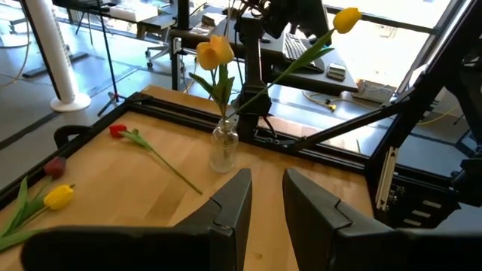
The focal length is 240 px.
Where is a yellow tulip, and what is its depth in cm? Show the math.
Location: (57, 199)
Edges: (53, 189), (65, 206)
Apparent size = sqrt((65 - 53)^2 + (206 - 189)^2) = 21 px
True size: about 3.7 cm
Distance = focal length * true size / apparent size = 240 * 3.7 / 21 = 42.3 cm
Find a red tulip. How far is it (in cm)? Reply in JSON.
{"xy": [54, 168], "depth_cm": 49.4}
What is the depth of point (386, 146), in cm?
61.4
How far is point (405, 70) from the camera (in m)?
3.18
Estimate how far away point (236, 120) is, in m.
0.73
